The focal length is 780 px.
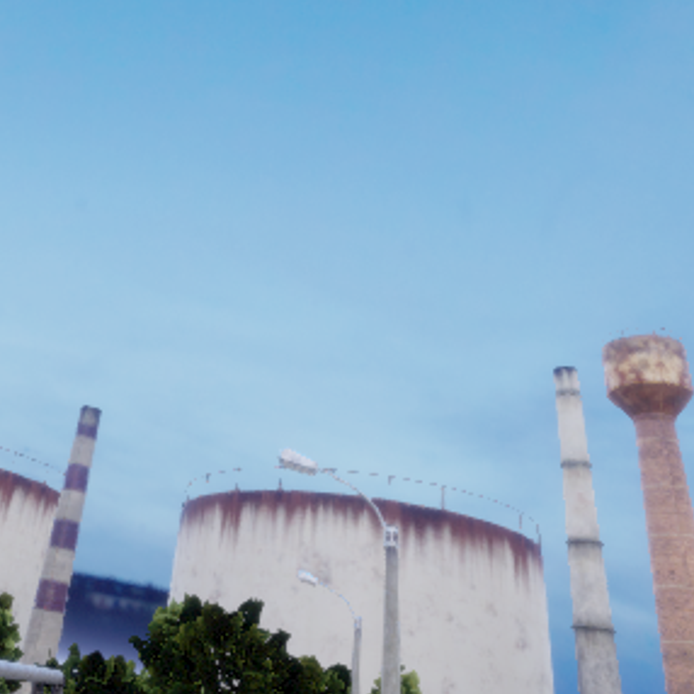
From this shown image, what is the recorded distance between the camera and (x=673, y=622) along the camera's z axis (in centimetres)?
7915

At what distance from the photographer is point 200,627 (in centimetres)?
4507

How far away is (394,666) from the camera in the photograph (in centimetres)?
1628

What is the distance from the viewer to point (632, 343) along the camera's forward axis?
87358 mm

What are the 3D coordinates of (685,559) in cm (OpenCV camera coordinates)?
(2792, 1740, 8070)

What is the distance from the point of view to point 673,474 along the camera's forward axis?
8379 centimetres

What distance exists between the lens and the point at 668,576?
80.5 m

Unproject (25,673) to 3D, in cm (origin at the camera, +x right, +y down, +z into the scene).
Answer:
(-1394, 1365, 3334)

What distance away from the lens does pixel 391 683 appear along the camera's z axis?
53.0 ft

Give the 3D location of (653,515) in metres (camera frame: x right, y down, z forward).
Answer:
(26.43, 14.27, 83.08)

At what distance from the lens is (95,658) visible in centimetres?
4588

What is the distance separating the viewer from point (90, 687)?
43.4m
